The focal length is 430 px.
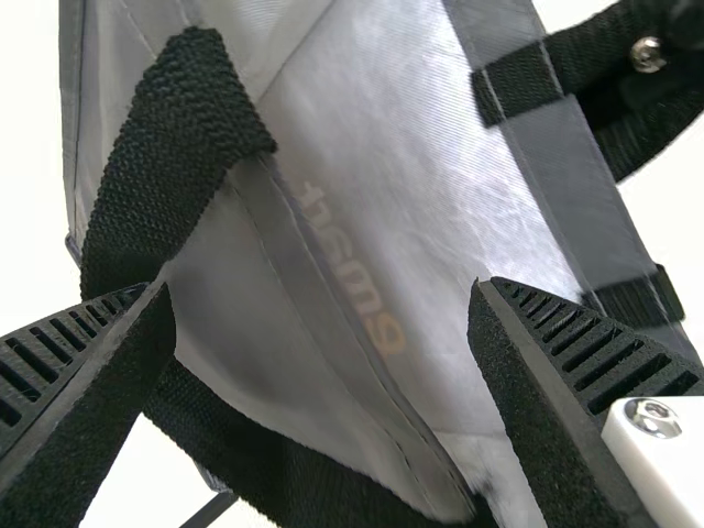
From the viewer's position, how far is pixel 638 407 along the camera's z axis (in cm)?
6.2

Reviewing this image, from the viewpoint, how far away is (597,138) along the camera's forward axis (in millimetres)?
181

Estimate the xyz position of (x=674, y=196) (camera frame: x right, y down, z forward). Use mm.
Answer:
(236, -49, 314)

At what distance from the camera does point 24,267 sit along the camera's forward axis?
1.262 ft

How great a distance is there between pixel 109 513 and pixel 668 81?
49.1 centimetres

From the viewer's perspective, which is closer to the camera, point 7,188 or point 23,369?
point 23,369

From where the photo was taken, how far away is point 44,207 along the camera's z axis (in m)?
0.41

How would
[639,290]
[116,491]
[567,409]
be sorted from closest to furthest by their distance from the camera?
[567,409], [639,290], [116,491]

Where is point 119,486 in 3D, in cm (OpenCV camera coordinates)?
(-21.0, 20.1, 38.4)

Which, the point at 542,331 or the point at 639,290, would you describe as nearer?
the point at 542,331

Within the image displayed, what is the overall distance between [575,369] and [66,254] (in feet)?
1.49

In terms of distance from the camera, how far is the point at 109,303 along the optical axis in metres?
0.10

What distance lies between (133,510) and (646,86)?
0.48m

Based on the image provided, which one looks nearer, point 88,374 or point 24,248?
point 88,374

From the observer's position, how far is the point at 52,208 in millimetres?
409

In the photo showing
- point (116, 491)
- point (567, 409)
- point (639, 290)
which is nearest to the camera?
point (567, 409)

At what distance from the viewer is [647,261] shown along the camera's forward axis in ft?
0.61

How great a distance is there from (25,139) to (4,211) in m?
0.08

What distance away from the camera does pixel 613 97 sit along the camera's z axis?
175mm

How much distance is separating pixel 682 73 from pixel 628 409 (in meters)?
0.16

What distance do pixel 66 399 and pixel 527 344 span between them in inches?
3.27

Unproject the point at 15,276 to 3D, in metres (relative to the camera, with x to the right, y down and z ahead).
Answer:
(-0.299, 0.012, 0.379)

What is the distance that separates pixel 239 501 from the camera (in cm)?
44.2
